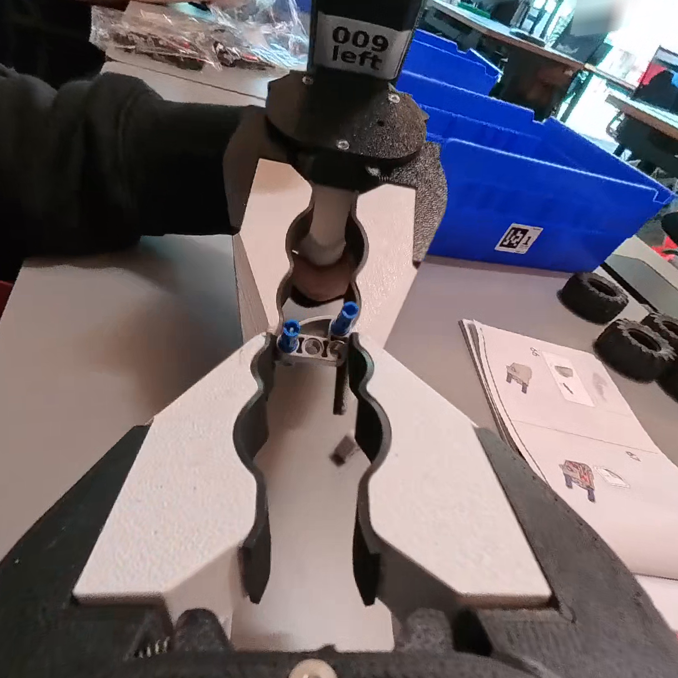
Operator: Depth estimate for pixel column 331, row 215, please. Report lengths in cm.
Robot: Approx. 21.9 cm
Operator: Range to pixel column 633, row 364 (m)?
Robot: Approx. 0.384 m
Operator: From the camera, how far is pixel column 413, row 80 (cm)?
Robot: Approx. 52.6 cm
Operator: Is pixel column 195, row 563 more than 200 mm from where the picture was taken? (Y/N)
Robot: N
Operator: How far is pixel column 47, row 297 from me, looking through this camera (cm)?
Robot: Approx. 24.4 cm
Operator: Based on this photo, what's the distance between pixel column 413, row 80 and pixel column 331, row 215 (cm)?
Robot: Approx. 38.8 cm
